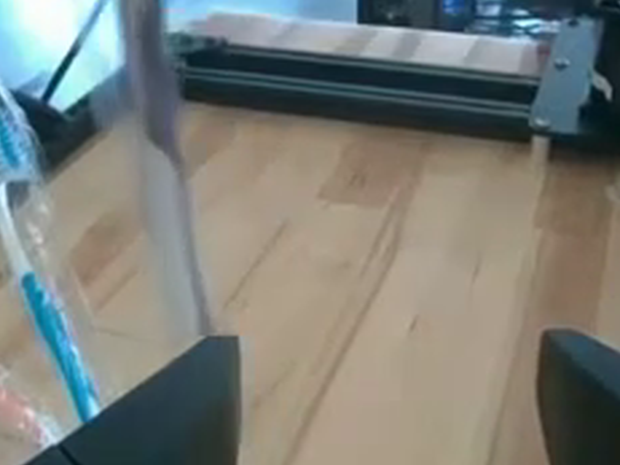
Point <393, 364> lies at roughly 41.7 centimeters from the camera.
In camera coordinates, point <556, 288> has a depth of 46.0 centimeters.
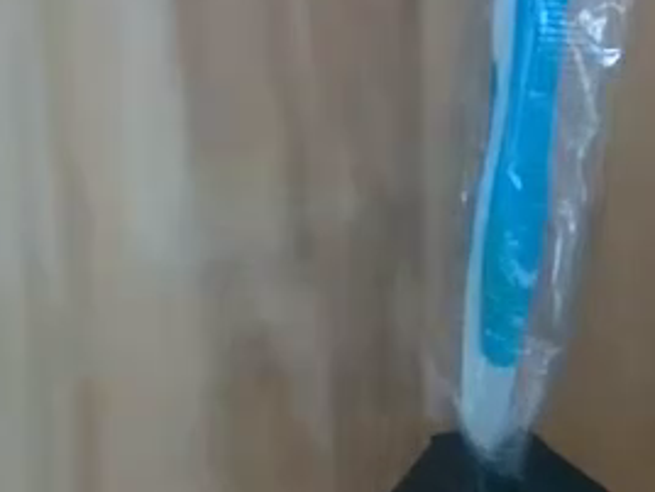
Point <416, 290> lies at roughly 11.0 centimeters from the camera.
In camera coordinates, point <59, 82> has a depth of 12.0 centimeters.
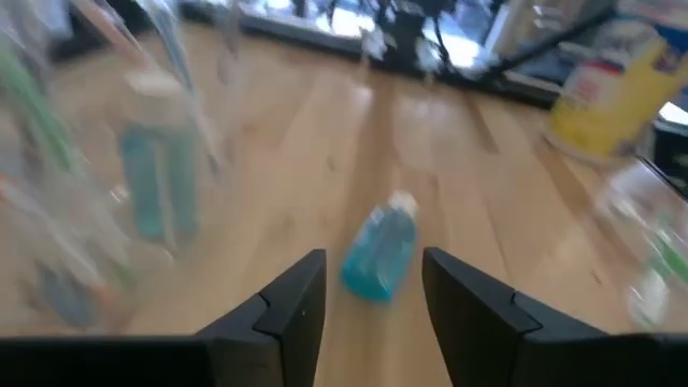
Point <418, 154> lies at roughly 36.9 centimeters from the camera.
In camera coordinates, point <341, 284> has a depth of 21.5 centimeters.
